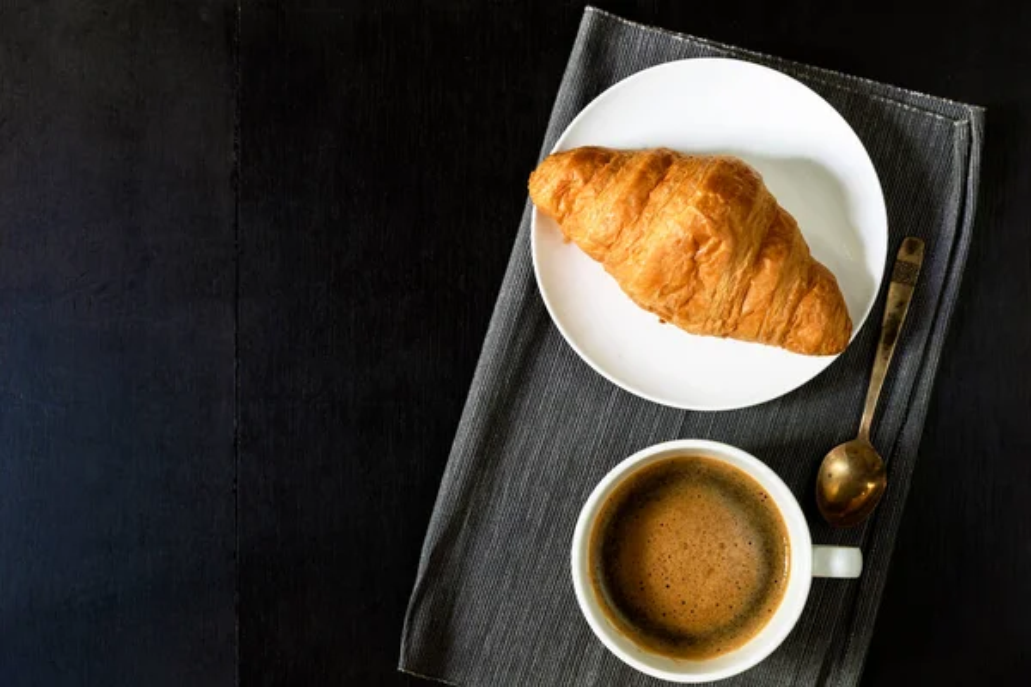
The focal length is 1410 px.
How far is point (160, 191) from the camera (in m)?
0.69
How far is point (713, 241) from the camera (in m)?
0.60
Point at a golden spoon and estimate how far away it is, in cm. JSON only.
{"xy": [858, 457], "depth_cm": 64.7}
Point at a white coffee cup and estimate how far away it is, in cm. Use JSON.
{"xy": [793, 591], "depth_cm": 61.7}
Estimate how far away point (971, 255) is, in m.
0.67
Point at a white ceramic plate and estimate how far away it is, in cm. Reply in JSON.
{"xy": [789, 172], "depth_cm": 63.3}
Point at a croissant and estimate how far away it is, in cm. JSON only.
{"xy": [695, 244], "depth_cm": 60.3}
